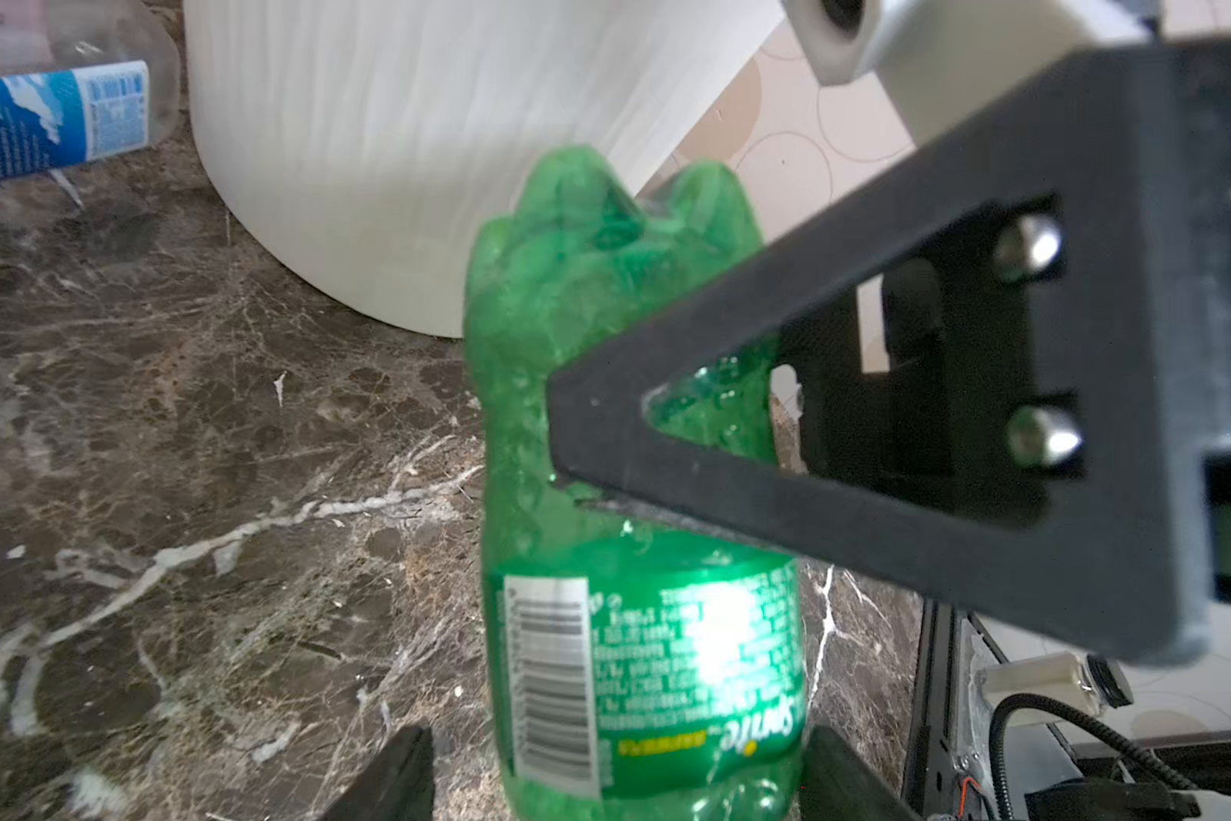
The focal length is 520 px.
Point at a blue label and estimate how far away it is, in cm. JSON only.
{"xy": [75, 129], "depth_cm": 20.7}
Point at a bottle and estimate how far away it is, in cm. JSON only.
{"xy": [644, 621], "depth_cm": 7.6}
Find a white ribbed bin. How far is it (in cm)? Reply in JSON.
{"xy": [377, 117], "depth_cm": 19.9}
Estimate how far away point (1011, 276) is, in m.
0.063
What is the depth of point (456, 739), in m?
0.222
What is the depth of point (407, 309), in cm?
28.1
